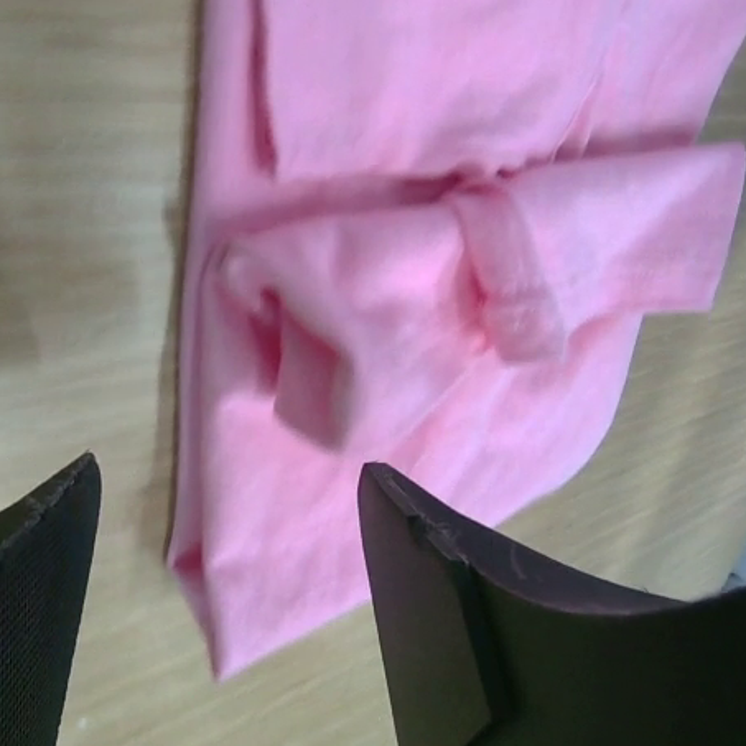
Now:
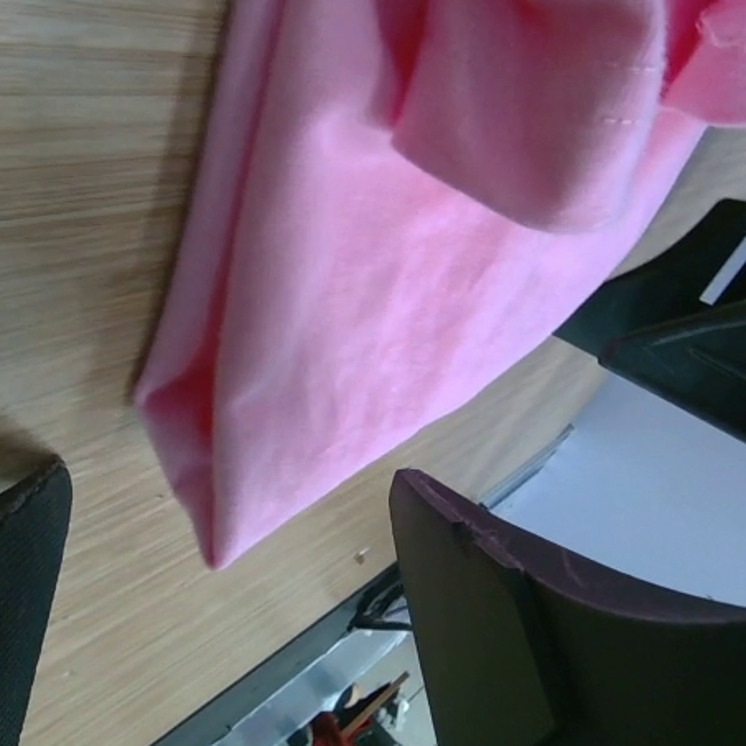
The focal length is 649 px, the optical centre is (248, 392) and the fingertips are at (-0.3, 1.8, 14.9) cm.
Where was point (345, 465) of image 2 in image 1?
[325, 607]
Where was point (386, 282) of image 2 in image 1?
[329, 478]
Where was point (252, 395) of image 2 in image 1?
[229, 555]
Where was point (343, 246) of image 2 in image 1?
[286, 455]
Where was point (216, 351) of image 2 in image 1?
[201, 528]
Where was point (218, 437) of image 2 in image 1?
[208, 582]
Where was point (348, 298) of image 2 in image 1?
[301, 487]
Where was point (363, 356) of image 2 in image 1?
[324, 528]
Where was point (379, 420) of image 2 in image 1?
[353, 574]
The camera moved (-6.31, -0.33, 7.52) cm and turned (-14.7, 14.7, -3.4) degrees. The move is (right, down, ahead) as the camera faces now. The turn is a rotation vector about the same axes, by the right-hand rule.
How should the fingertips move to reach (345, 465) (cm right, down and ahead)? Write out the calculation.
Same point in image 1: (325, 607)
Lens distortion: small
Corrected for the turn = (325, 607) rotated by (14.7, -14.7, 3.4) degrees = (150, 432)
Parallax in x = 150 - 345 = -195 px
Pixels from centre = 150 - 248 = -98 px
Depth = (focal length * move right - pixels from centre * move ahead) / parallax = (649 * (-6.31) - (-98) * 7.52) / (-195) = (-4095.19 - (-736.96)) / (-195) = -3358.23 / (-195) = 17.2 cm
Right of the camera = (x - centre x) * depth / focal length = (345 - 248) * 17.2 / 649 = 2.6 cm
Down from the camera = (y - centre y) * depth / focal length = (465 - 392) * 17.2 / 649 = 1.9 cm
From the fingertips = (right, down, depth) - fingertips = (2.6, 1.9, 17.2) - (-0.3, 1.8, 14.9) = (2.9, 0.1, 2.3) cm
Between the fingers? maybe
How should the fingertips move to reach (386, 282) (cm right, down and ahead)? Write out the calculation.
Same point in image 1: (329, 478)
Lens distortion: small
Corrected for the turn = (329, 478) rotated by (14.7, -14.7, 3.4) degrees = (160, 309)
Parallax in x = 160 - 386 = -226 px
Pixels from centre = 160 - 248 = -88 px
Depth = (focal length * move right - pixels from centre * move ahead) / parallax = (649 * (-6.31) - (-88) * 7.52) / (-226) = (-4095.19 - (-661.76)) / (-226) = -3433.43 / (-226) = 15.2 cm
Right of the camera = (x - centre x) * depth / focal length = (386 - 248) * 15.2 / 649 = 3.2 cm
Down from the camera = (y - centre y) * depth / focal length = (282 - 392) * 15.2 / 649 = -2.6 cm
From the fingertips = (right, down, depth) - fingertips = (3.2, -2.6, 15.2) - (-0.3, 1.8, 14.9) = (3.5, -4.4, 0.3) cm
Between the fingers? no
